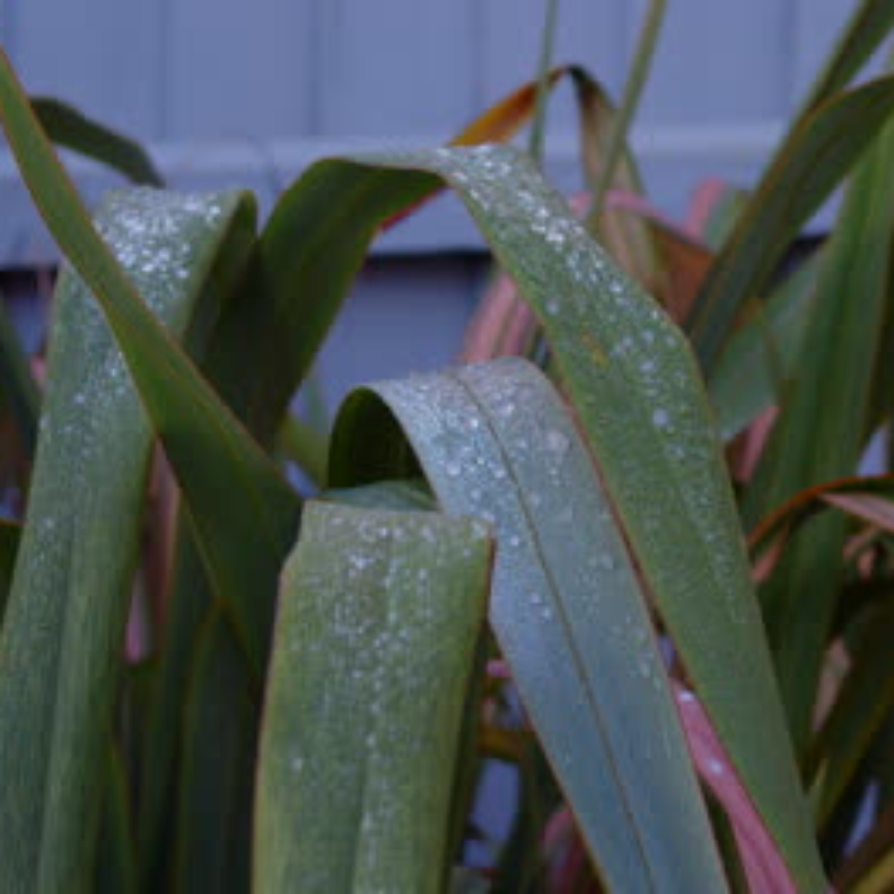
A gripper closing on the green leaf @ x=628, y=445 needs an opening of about 0.043 m.
